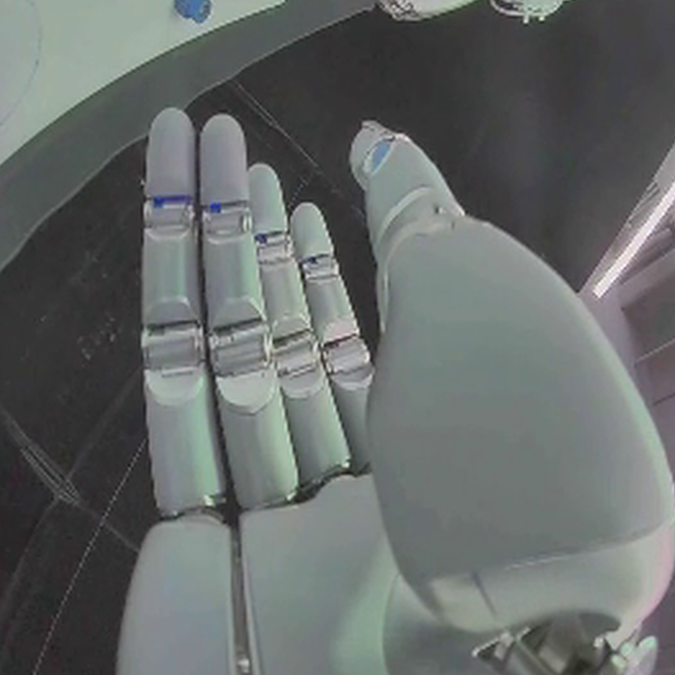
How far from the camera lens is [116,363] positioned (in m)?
0.651

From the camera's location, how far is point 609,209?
939mm

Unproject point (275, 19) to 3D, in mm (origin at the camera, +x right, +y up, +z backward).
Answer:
(-88, 289, -333)

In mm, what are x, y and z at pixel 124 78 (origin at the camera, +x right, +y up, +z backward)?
(-160, 135, -197)

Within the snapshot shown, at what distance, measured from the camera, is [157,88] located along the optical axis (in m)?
0.242

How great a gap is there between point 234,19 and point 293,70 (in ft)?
2.362

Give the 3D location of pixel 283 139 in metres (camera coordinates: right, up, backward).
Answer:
(-0.169, 0.441, -0.920)

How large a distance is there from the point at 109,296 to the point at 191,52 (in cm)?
54.8

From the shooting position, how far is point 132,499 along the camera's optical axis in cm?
64.5

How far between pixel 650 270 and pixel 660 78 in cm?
193.9

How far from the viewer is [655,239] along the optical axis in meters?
1.899

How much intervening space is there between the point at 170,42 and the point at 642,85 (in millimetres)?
1210

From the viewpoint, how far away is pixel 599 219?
0.970 metres

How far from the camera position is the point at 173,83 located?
0.842 feet

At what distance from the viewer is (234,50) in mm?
307

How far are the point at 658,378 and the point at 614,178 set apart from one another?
6.102 ft

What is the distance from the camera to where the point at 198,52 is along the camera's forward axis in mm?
258
